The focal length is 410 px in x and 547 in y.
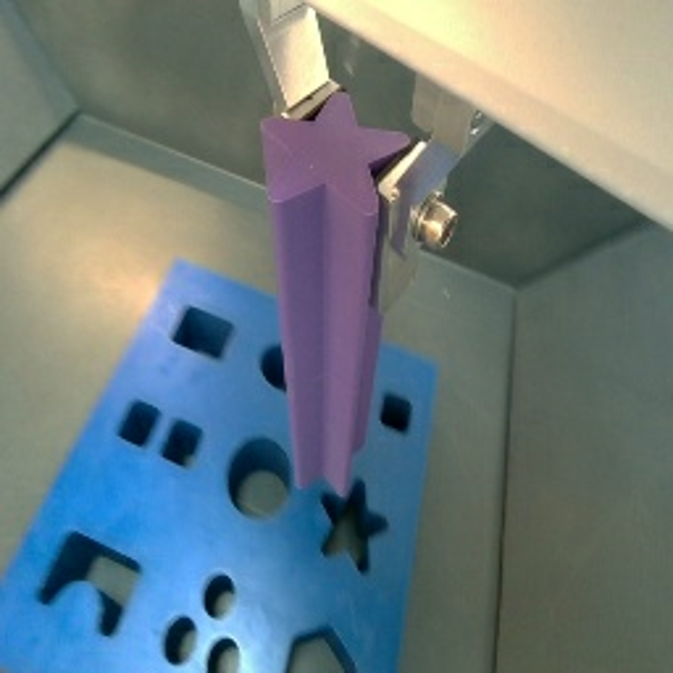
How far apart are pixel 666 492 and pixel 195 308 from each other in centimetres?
34.4

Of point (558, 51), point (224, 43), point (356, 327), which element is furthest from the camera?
point (224, 43)

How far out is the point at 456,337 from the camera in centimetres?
41.0

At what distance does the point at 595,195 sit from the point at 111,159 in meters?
0.508

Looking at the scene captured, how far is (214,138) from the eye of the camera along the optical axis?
0.465m

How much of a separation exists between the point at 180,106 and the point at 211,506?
34.6 cm

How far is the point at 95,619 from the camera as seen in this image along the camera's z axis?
0.232 m

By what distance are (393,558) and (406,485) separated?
1.54 inches

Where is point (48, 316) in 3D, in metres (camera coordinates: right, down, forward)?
(-0.257, -0.013, 0.372)

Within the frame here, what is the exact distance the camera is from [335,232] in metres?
0.117

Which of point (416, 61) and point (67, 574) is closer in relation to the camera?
point (416, 61)

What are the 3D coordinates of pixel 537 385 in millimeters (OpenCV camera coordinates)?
(187, 33, 365)

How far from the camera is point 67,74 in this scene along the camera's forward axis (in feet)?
1.560

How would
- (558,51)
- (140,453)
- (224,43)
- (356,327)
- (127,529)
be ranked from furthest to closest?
1. (224,43)
2. (140,453)
3. (127,529)
4. (356,327)
5. (558,51)

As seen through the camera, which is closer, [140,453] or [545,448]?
[140,453]

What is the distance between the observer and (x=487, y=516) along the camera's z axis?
1.098ft

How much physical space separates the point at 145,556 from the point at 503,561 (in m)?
0.258

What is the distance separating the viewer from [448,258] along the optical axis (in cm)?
45.1

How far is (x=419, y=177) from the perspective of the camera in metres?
0.110

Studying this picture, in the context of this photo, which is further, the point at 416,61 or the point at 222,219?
the point at 222,219

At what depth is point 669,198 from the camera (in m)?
0.063

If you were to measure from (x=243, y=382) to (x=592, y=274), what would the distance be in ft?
1.058

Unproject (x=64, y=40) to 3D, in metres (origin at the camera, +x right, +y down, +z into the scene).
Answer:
(-0.292, -0.245, 0.449)
